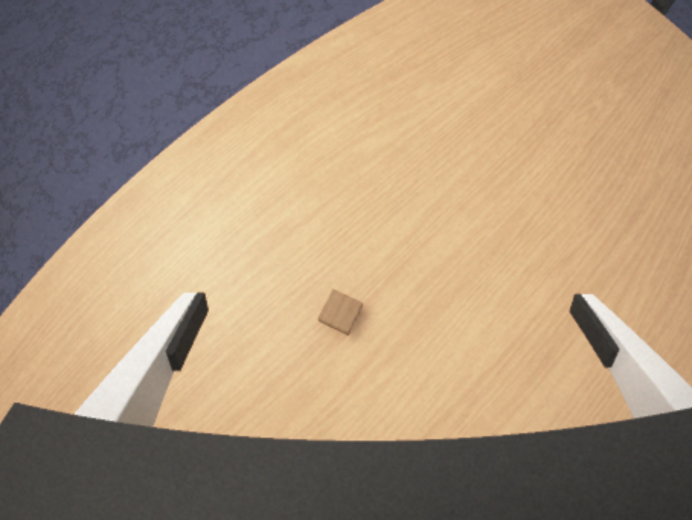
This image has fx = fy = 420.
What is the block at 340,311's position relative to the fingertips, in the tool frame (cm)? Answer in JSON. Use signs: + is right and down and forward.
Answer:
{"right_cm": -2.4, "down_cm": 14.5, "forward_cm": 19.9}
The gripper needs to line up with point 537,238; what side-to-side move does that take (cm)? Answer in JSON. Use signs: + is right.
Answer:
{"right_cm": 16.5}
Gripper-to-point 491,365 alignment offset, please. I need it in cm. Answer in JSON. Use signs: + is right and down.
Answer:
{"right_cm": 10.8, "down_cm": 18.8}
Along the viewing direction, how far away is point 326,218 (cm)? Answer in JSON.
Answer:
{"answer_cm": 39.0}
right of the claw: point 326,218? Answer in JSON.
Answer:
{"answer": false}
